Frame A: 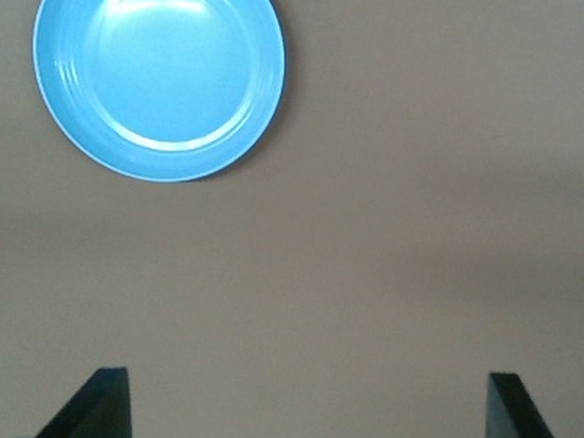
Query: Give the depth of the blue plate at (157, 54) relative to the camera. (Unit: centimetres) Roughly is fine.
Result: Somewhere near 50 centimeters.
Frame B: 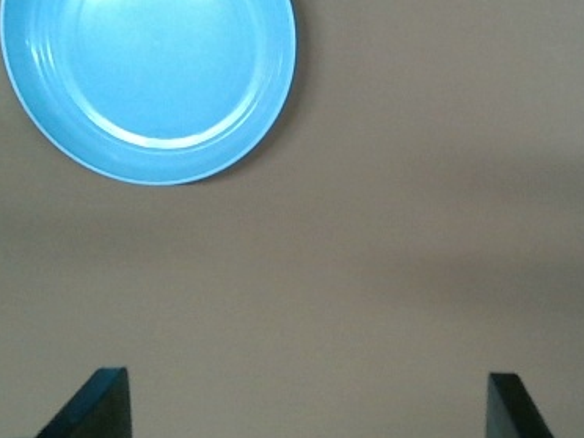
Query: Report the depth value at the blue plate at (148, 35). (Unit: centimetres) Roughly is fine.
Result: I'd say 43 centimeters.
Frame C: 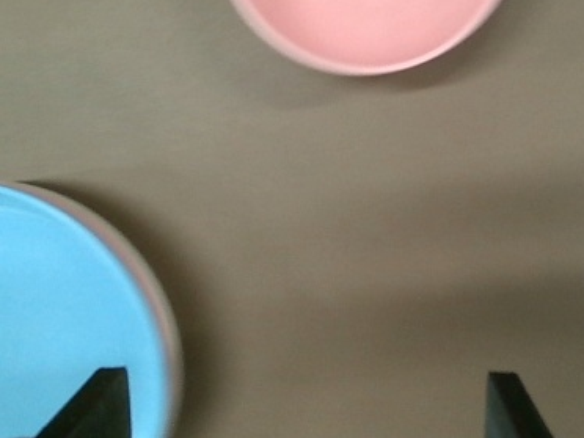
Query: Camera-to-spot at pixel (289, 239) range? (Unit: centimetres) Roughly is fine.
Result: About 34 centimeters from the camera.
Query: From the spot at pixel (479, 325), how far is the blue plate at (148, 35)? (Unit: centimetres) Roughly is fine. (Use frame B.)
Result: ~33 centimeters
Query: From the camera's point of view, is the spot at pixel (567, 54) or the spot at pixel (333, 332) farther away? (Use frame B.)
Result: The spot at pixel (333, 332), I'd say.
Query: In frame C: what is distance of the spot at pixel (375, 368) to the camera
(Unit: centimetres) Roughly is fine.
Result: Roughly 35 centimeters.
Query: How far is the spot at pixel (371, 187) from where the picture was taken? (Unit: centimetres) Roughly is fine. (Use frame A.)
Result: Roughly 52 centimeters from the viewpoint.
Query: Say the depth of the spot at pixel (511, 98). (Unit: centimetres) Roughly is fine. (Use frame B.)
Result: It's about 42 centimeters away.
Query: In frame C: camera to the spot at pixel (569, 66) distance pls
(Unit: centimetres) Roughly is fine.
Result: Around 30 centimeters.
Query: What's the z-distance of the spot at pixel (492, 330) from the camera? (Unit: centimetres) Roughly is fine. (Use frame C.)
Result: The camera is 33 centimeters from the spot at pixel (492, 330).
